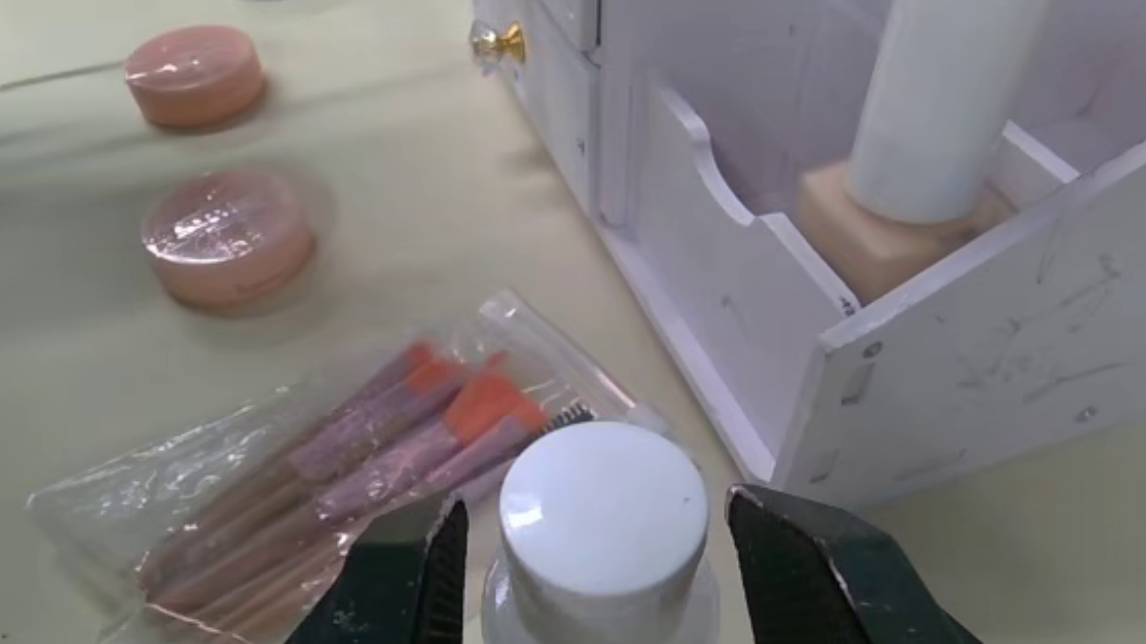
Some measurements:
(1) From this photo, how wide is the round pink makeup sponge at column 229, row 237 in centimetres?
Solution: Maybe 5.1 centimetres.
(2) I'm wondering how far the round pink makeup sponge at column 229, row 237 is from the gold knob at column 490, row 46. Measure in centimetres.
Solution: About 11.7 centimetres apart.
